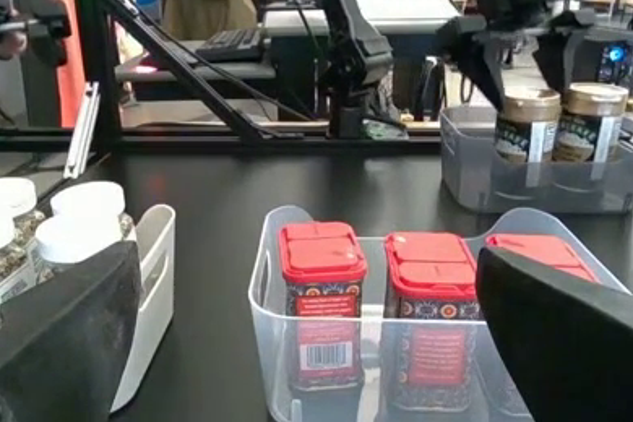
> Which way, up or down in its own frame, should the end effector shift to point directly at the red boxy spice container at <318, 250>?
Down
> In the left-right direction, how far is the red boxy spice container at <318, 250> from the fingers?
0.8 in right
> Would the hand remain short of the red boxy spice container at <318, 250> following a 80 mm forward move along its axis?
Yes
